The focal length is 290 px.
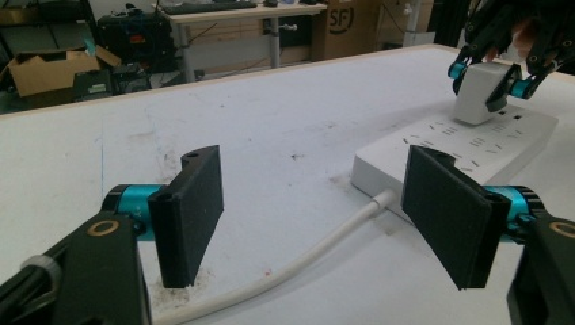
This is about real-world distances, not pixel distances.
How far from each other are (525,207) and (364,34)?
2977 mm

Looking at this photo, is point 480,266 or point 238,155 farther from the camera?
point 238,155

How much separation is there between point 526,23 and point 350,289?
0.31 metres

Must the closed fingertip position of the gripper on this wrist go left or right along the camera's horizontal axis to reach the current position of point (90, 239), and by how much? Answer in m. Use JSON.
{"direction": "left", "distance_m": 0.055}

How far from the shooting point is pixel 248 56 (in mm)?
1969

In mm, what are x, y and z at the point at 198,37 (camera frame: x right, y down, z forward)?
(-719, -1019, 2400)

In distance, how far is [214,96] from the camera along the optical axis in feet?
1.38

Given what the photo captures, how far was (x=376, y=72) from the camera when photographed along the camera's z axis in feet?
1.66

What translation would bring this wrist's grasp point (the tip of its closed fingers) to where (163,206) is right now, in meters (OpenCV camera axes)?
(-0.041, 0.005, -0.039)

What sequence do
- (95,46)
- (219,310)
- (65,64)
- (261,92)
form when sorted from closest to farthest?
(219,310) < (261,92) < (65,64) < (95,46)

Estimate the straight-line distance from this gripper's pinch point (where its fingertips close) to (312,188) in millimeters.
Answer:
138

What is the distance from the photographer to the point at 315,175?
0.869ft

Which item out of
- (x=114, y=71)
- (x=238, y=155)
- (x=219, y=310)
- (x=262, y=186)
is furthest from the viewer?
(x=114, y=71)

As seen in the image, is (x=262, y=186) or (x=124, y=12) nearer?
(x=262, y=186)

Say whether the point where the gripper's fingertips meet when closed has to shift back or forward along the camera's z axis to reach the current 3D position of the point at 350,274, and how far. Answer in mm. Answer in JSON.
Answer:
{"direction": "forward", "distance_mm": 68}

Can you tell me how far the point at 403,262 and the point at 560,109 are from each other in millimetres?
363

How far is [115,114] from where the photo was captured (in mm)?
375

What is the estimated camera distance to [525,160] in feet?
0.86

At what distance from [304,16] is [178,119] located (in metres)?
2.68

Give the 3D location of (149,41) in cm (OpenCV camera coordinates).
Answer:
(-119.1, -104.9, 254.8)

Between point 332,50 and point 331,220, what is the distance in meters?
2.69

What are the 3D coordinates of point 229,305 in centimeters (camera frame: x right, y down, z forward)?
(-3.1, 8.0, 16.3)

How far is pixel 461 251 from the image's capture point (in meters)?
0.08

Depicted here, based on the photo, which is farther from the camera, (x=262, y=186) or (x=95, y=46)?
(x=95, y=46)

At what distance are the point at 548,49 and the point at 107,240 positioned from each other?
13.56 inches

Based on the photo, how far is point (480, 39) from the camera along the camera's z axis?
282mm

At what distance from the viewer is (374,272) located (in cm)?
18.1
